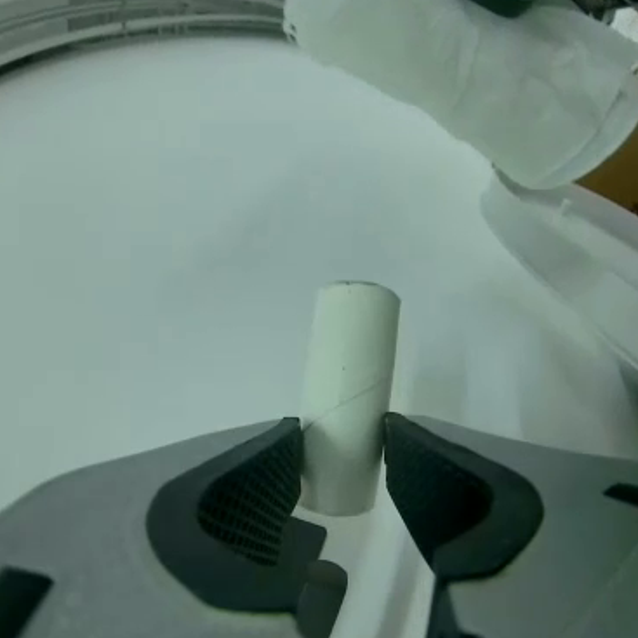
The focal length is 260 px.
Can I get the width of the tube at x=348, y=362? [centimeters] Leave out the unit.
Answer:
3.6
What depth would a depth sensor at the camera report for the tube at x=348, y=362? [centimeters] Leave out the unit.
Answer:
10.5
